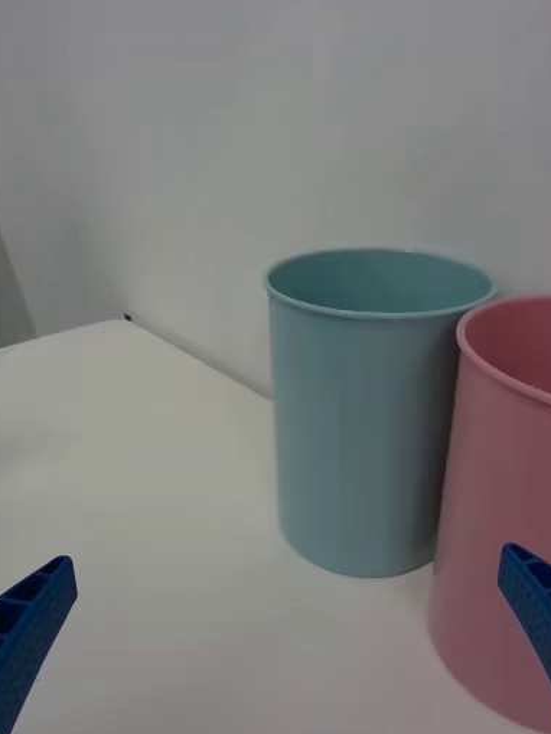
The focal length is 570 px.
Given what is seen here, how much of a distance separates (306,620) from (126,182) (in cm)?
67.6

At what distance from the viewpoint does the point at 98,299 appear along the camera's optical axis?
105.4cm

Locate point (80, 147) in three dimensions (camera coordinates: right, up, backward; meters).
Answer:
(-0.309, 0.346, -0.923)

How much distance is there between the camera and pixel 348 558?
1.411 ft

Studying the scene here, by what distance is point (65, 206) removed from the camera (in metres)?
1.048

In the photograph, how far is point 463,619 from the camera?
1.102ft

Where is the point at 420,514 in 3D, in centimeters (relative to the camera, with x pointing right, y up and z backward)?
(10.8, -10.9, -41.4)

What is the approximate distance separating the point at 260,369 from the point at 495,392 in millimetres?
459

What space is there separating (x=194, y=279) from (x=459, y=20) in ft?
1.500

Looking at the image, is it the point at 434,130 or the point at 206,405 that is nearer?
the point at 434,130

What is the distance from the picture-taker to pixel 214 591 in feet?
1.396

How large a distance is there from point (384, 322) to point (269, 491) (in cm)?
26.1

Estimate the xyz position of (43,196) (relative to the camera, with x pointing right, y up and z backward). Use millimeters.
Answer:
(-446, 327, -1117)

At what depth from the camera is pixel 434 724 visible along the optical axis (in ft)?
1.070

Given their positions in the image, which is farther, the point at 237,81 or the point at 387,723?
the point at 237,81

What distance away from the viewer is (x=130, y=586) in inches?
17.07

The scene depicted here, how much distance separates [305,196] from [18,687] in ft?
1.705

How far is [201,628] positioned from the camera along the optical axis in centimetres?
39.6

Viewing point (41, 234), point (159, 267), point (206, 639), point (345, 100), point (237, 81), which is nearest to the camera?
point (206, 639)

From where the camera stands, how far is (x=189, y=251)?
0.758 meters

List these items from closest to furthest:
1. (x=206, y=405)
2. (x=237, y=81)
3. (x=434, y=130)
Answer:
(x=434, y=130) < (x=237, y=81) < (x=206, y=405)

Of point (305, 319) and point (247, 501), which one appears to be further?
point (247, 501)

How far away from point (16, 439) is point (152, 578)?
0.284 metres
